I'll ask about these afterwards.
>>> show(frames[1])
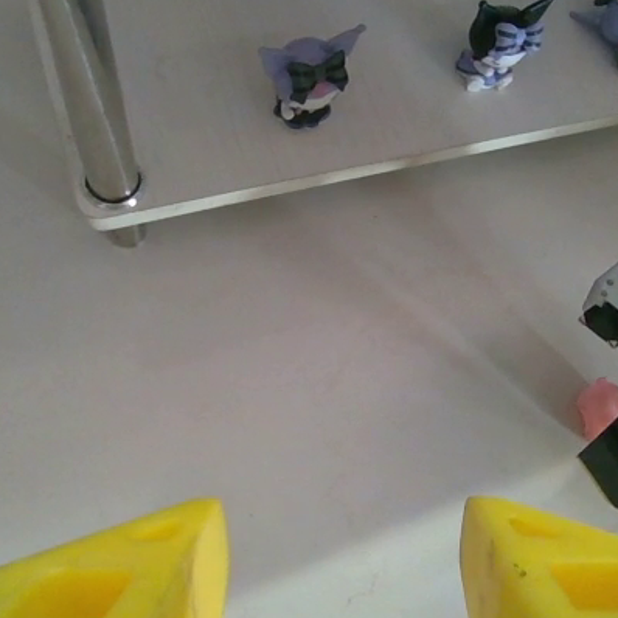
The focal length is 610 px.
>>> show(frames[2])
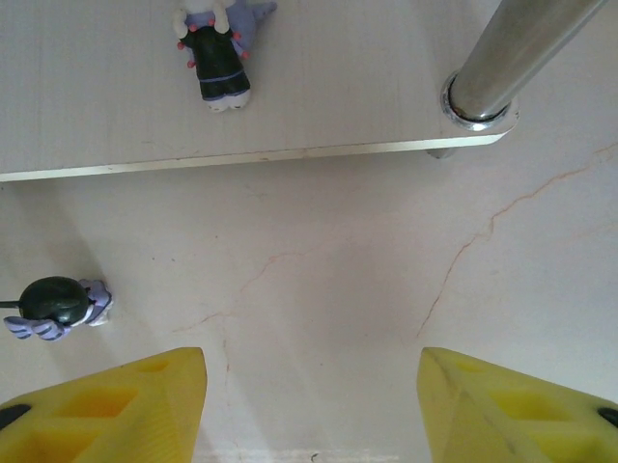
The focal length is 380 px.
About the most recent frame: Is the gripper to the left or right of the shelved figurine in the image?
right
